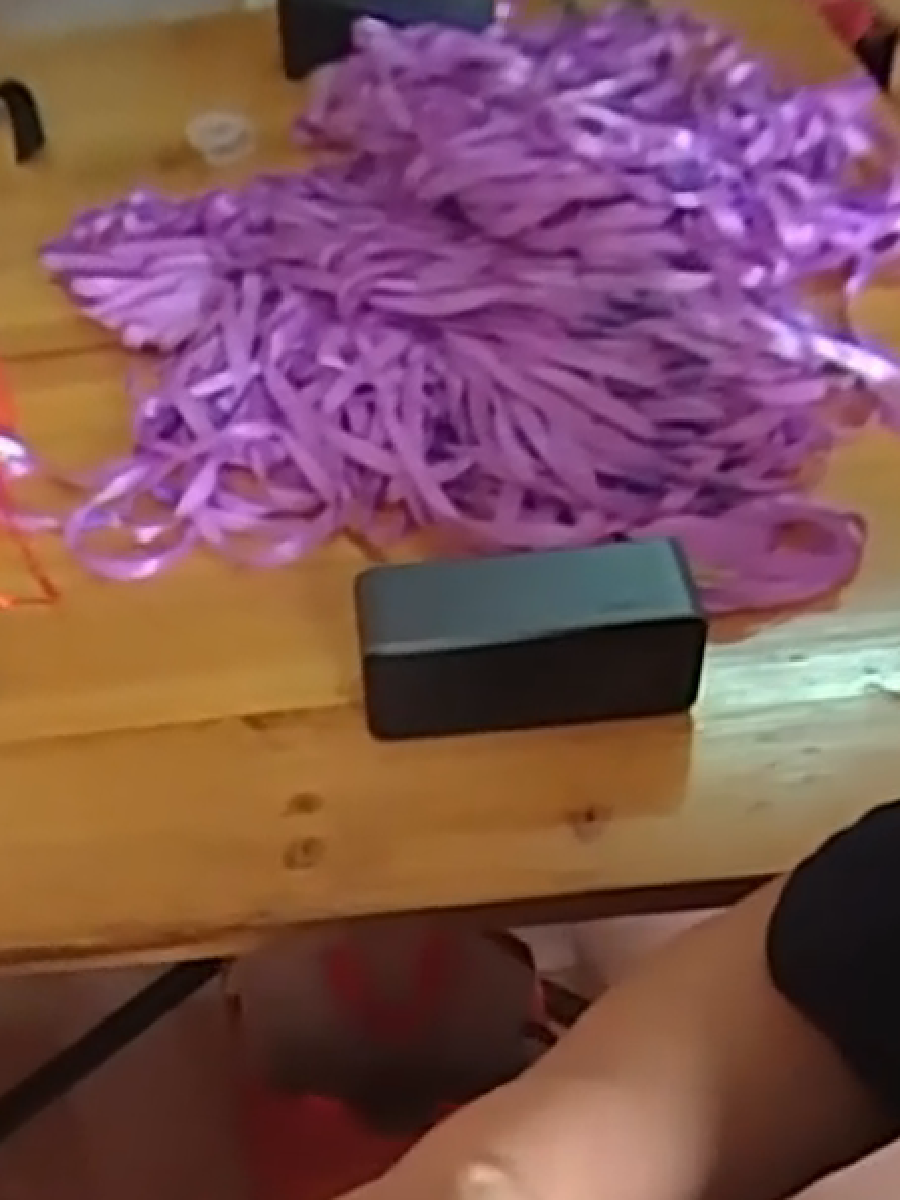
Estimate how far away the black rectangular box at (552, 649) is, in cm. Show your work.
Edge pixels: (360, 654), (705, 623)
Actual size: about 13.6 cm
Apparent size = sqrt((705 - 360)^2 + (654 - 623)^2) = 346 px
Focal length: about 1430 px
Depth = focal length * actual size / apparent size = 1430 * 13.6 / 346 = 56.2 cm
